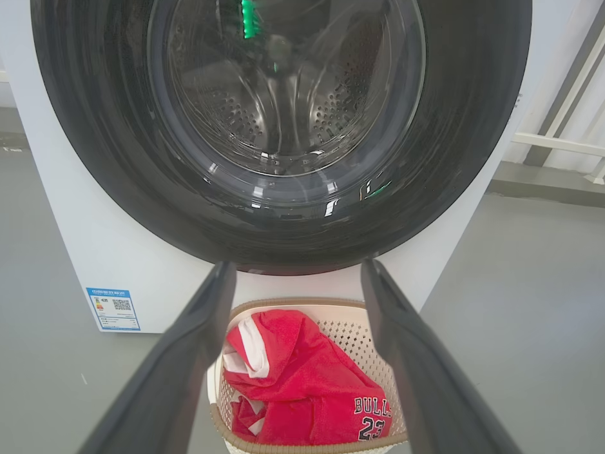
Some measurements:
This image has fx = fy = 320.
Depth to the door at [465, 122], please. Measure in centimetres. Roughly is fine. ~36cm
Distance of the clothes at [304, 380] from the lens, in centimetres? Roughly is fine. ~47cm
Is the point at [238, 192] further away from the camera than the point at [30, 251]? No
is the point at [71, 242] behind the point at [546, 394] depth-wise No
Which has the lower depth value, the point at [328, 26] or the point at [464, 202]? The point at [328, 26]
Quick one: depth of the point at [457, 300], in centimetres? Roughly is fine. ~83cm
